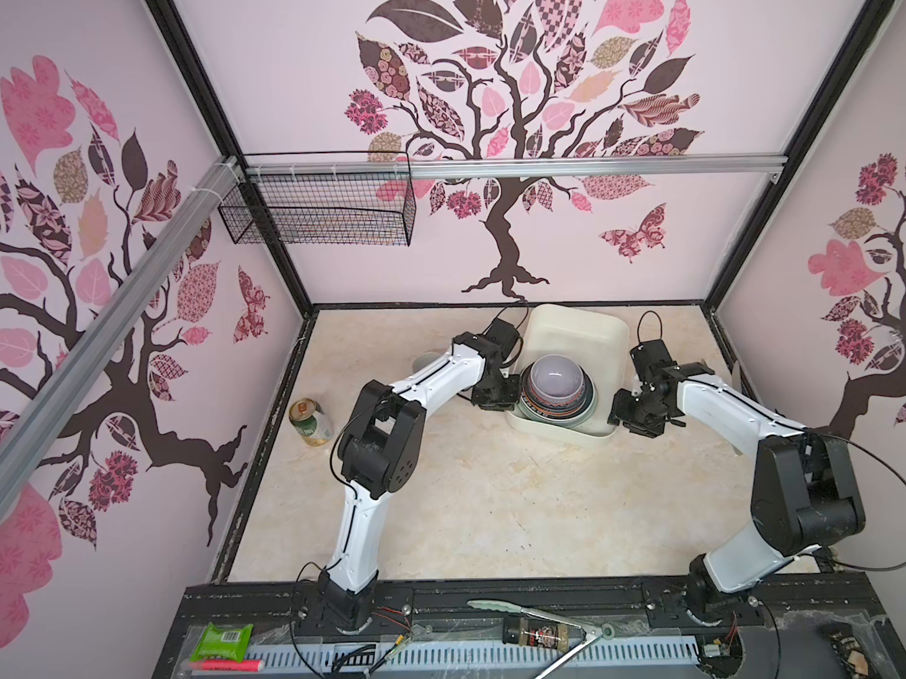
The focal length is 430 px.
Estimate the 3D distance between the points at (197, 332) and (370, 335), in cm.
41.5
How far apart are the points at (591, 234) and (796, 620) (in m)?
0.894
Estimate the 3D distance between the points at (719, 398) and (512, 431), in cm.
48.8
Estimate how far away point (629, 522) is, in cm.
85.8
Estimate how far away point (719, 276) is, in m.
1.203
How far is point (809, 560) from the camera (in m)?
0.813
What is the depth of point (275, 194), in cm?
94.6
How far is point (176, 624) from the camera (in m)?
0.747
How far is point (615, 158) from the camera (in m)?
0.949
